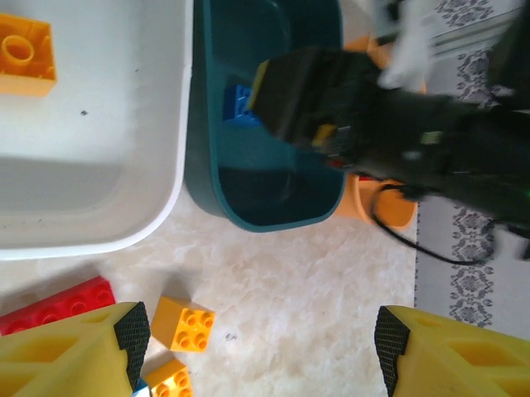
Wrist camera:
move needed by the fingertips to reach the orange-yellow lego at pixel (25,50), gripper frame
It's 0.13 m to the left, 0.07 m up and 0.12 m forward.
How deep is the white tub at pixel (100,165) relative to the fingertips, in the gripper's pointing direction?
It's 0.15 m.
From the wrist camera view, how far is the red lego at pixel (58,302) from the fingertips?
About 0.17 m from the red lego at pixel (58,302).
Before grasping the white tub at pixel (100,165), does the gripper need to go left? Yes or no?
yes
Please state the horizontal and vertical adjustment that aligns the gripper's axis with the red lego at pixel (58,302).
The alignment correction needed for the red lego at pixel (58,302) in the end effector's frame is 0.13 m to the left and 0.08 m down.
